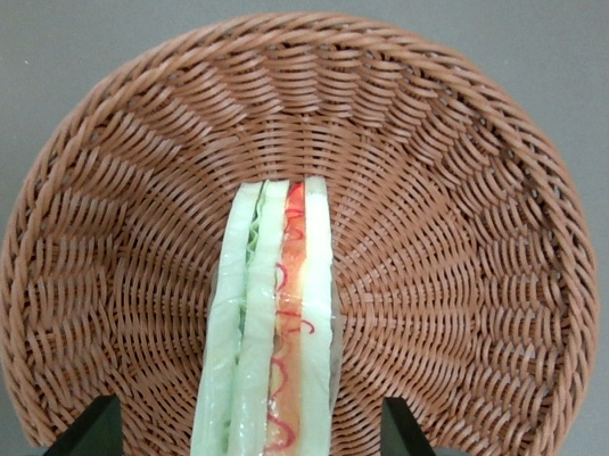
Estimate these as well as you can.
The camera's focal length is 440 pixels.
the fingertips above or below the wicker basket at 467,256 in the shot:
below
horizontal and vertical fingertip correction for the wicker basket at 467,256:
right 0.12 m, then up 0.04 m
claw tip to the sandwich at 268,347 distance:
0.02 m
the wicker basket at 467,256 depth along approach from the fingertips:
0.10 m
